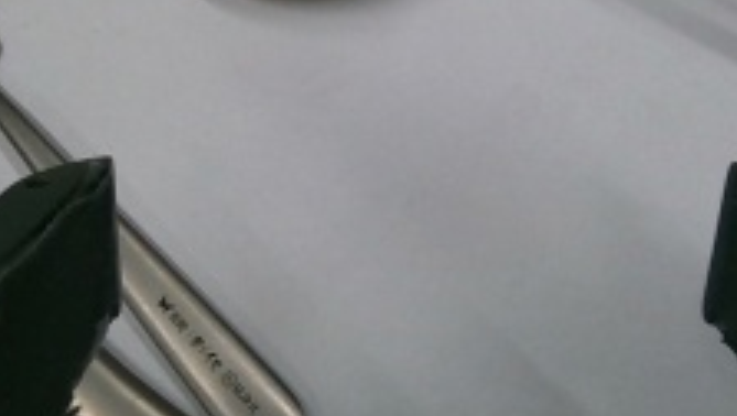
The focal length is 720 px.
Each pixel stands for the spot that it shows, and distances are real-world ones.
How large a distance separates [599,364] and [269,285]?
62 millimetres

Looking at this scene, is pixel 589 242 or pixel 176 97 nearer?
pixel 589 242

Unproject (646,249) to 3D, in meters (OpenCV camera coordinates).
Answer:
(0.054, 0.008, 0.142)

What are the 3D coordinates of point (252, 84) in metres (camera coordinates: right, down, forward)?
(-0.029, -0.031, 0.175)

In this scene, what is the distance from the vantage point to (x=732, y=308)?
94mm

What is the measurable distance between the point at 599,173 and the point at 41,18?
15.4 centimetres

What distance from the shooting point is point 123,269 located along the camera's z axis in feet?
0.476

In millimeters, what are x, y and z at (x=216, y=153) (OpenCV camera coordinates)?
(-35, -13, 163)

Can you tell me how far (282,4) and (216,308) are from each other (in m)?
0.091

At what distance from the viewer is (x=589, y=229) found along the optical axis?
14.6 cm

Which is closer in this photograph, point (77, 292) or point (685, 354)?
point (77, 292)

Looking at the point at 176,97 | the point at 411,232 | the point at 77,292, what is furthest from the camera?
the point at 176,97

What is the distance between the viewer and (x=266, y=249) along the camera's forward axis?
0.148 metres

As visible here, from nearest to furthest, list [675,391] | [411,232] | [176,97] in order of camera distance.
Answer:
[675,391] → [411,232] → [176,97]

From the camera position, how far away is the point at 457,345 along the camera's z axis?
13.4 centimetres

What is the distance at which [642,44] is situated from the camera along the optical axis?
0.570 feet

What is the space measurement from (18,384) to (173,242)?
0.087m

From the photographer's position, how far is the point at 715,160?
15.3 centimetres

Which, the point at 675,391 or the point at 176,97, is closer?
the point at 675,391

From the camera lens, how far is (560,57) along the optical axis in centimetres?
17.3

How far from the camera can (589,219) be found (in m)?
0.147

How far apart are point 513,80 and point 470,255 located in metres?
0.049

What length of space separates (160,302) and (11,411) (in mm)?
78
